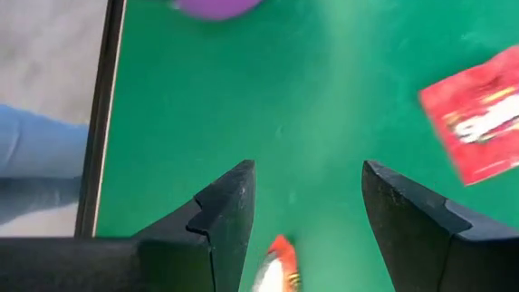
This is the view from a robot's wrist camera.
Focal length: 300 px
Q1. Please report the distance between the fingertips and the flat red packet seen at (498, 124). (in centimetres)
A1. 16.1 cm

